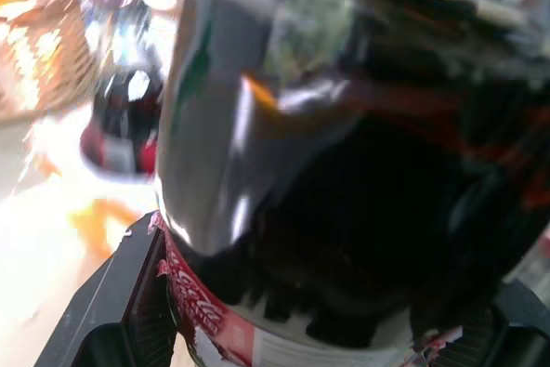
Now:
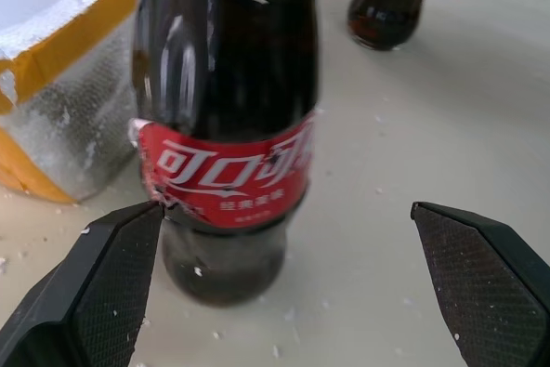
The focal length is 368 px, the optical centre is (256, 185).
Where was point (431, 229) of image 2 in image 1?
on the gripper
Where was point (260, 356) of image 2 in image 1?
out of view
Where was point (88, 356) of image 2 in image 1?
on the gripper
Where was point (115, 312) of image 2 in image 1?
on the gripper
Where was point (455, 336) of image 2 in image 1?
on the gripper
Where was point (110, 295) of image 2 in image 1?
on the gripper
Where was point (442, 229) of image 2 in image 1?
on the gripper
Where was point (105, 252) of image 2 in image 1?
on the gripper
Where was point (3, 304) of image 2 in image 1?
out of view
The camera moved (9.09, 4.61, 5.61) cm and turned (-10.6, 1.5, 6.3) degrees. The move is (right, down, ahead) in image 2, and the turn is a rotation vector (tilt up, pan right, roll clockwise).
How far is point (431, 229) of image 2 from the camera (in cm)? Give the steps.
Match in image 1: it moves with the camera, so can't triangulate
Depth ≈ 9.5 cm
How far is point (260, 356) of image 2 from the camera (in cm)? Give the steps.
Match in image 1: out of view, so can't triangulate
Depth ≈ 15.9 cm
